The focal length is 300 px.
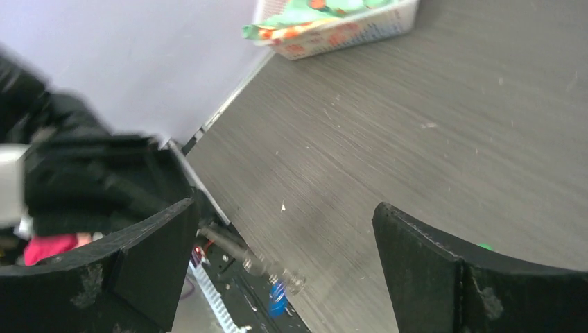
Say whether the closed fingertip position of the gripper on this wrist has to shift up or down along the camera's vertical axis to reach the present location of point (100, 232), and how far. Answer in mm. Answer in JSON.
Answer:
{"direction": "down", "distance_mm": 29}

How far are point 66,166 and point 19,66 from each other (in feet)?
0.373

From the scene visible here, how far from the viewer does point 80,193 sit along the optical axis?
0.689ft

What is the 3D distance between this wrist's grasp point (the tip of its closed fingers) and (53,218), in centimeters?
17.9

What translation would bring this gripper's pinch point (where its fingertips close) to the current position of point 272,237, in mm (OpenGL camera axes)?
(-29, -107, -408)

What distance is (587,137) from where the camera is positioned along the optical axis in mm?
392

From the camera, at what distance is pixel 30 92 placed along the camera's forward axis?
0.243 meters

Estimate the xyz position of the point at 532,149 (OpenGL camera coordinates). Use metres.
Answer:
(0.339, 0.029, -0.415)

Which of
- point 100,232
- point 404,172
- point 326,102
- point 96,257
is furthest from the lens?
point 326,102

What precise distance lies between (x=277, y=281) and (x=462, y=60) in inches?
19.55

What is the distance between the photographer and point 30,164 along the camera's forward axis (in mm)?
193

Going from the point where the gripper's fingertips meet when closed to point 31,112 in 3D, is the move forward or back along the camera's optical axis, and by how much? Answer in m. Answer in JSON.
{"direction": "forward", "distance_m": 0.096}

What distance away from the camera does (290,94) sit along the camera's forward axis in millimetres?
670

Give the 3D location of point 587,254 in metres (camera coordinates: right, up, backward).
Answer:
(0.351, -0.099, -0.351)

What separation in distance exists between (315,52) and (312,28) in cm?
11.1

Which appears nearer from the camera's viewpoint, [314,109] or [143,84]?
[314,109]

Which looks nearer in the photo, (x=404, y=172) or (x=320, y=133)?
(x=404, y=172)

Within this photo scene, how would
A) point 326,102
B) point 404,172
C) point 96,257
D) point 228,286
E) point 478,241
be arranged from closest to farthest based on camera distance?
point 96,257 < point 478,241 < point 404,172 < point 228,286 < point 326,102

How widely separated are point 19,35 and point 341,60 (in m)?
0.593

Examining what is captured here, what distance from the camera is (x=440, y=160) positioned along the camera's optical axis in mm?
468

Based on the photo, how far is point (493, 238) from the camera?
399mm

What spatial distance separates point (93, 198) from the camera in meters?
0.219

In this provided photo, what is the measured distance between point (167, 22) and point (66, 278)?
2.341 ft

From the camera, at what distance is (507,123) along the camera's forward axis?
44.3 cm

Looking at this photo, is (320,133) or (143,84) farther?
(143,84)

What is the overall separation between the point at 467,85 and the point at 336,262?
0.361 m

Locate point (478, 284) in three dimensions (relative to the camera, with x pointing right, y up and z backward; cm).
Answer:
(4.3, -2.6, -6.7)
